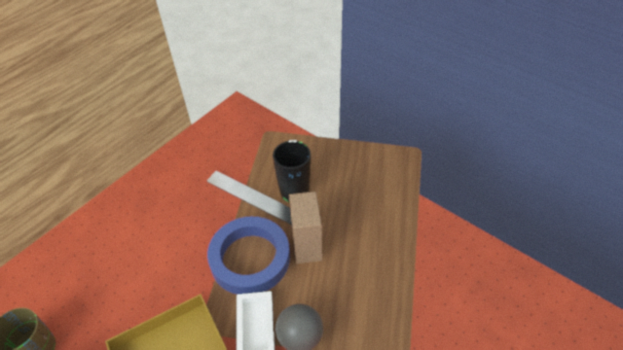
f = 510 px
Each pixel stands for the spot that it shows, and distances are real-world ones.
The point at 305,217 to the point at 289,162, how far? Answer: 5.6 inches
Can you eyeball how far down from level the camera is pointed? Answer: 50 degrees
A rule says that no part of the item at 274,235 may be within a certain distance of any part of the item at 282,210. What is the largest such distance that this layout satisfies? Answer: 0.8 inches
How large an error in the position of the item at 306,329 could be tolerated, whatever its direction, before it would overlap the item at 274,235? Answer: 2.0 inches
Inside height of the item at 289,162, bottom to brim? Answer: 3.2 inches
